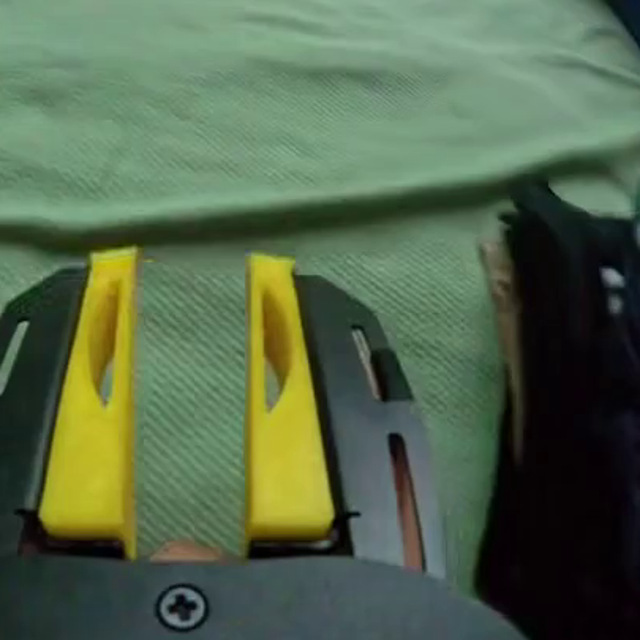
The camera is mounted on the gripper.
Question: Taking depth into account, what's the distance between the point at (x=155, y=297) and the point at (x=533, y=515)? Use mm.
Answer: Approx. 360 mm

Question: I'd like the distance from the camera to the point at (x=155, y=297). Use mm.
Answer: Approx. 326 mm

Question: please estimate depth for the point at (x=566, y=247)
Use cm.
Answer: Approx. 35.8 cm

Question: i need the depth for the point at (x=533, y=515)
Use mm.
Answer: Approx. 344 mm

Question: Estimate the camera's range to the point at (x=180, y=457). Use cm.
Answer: Approx. 29.8 cm

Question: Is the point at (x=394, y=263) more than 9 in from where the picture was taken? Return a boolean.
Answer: True

